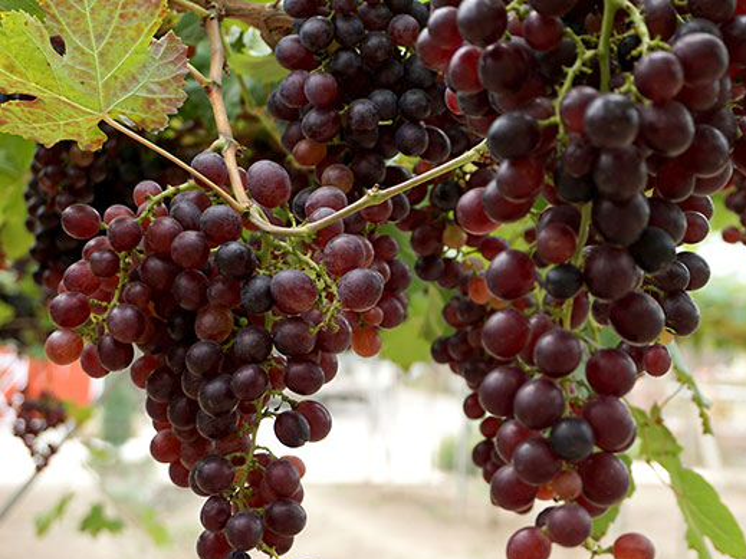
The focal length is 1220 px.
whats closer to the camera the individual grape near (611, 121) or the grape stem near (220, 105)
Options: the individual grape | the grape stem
the individual grape

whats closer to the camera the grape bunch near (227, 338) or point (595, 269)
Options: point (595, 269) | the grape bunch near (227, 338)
point (595, 269)

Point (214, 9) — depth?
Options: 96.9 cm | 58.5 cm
58.5 cm

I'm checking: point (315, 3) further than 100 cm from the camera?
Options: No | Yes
No

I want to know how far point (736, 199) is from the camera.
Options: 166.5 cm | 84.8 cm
84.8 cm

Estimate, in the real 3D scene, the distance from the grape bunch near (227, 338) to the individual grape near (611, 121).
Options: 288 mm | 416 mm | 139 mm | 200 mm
200 mm

